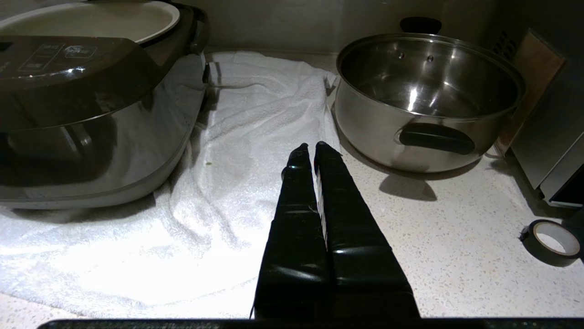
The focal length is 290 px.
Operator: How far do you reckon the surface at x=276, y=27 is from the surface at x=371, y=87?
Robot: 10.5 inches
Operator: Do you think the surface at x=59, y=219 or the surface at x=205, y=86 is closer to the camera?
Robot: the surface at x=59, y=219
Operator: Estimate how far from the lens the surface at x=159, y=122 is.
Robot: 11.0 inches
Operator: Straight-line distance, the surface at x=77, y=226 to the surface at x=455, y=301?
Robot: 15.1 inches
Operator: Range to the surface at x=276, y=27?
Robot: 23.4 inches
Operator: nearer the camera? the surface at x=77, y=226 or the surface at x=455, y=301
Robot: the surface at x=455, y=301
